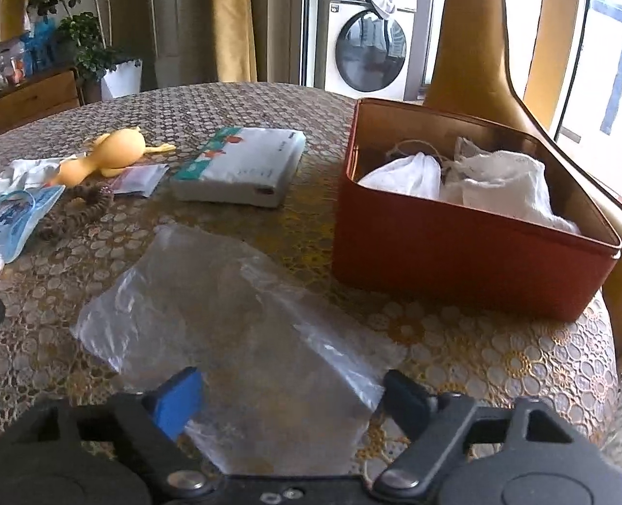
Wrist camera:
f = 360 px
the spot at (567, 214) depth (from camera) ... 0.230 m
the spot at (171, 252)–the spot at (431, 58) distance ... 2.420 m
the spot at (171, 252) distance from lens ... 0.216 m
